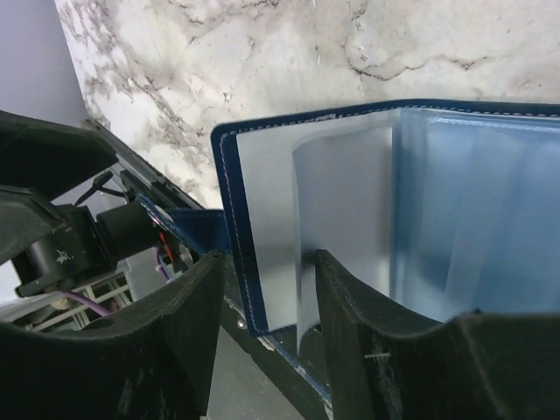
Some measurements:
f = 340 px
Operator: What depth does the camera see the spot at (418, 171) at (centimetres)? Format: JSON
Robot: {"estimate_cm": 14.0}
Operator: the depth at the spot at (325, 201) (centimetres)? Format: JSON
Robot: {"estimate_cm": 13.8}
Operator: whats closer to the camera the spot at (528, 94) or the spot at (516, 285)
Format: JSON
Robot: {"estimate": "spot at (528, 94)"}
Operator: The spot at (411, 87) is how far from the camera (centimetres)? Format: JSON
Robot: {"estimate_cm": 13.0}
